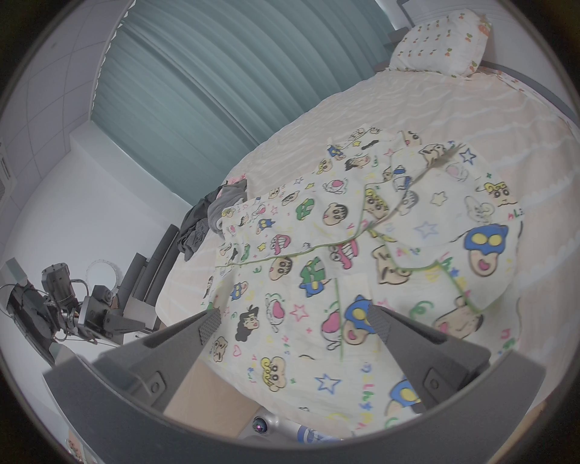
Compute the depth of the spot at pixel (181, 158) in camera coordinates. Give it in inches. 65.4 inches
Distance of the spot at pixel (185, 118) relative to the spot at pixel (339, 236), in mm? 2023 millimetres
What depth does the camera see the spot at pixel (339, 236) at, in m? 0.214 metres
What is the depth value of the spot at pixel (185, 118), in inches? 49.8 inches
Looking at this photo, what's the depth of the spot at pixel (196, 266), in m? 0.557 metres
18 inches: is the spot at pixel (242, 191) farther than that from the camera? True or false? True
